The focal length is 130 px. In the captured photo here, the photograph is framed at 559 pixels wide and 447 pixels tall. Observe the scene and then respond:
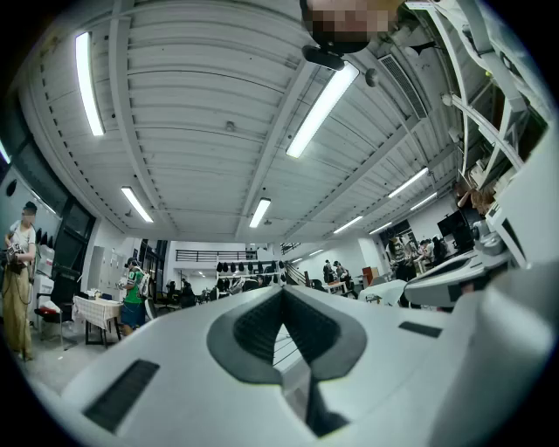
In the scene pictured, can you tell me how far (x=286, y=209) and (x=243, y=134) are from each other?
2176 mm

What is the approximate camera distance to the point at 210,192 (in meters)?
2.404

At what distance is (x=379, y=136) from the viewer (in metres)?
1.711

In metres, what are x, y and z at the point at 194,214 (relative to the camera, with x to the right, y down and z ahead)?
(-2.139, -0.200, 2.940)

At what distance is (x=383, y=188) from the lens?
3.084 m

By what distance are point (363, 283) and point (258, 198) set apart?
528.2cm

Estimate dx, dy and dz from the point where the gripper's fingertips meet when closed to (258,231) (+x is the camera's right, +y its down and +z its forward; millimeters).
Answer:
(-738, 273, 4359)

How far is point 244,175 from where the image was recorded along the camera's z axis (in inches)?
86.10

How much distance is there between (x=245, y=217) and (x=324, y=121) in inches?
98.75

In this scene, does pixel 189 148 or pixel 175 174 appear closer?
pixel 189 148

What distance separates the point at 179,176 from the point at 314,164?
238.8 centimetres

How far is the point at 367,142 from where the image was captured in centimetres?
183.6

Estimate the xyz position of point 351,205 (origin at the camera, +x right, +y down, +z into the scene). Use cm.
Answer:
(217.9, -51.3, 372.0)

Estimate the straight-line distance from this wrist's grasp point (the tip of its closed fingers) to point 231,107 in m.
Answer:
1.863

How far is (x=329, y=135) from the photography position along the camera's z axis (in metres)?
1.717

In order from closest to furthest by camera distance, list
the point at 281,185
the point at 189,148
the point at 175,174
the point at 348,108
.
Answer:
the point at 348,108, the point at 189,148, the point at 175,174, the point at 281,185

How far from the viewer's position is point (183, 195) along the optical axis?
2324 mm

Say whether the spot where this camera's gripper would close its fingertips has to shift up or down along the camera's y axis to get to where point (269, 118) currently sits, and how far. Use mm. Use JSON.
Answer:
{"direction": "up", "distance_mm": 1365}

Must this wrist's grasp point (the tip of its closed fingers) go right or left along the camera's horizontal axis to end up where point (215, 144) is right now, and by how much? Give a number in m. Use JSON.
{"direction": "left", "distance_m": 0.918}

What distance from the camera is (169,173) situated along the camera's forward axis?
1.773 metres

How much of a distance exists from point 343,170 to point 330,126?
1057 mm

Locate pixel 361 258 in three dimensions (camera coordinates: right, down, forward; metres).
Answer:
(3.087, 1.399, 4.471)

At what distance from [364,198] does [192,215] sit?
4.741m

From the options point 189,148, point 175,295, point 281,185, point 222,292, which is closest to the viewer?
point 189,148

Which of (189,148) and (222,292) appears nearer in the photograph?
(189,148)

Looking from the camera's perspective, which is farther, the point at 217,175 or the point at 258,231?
the point at 258,231

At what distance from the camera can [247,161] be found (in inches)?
76.61
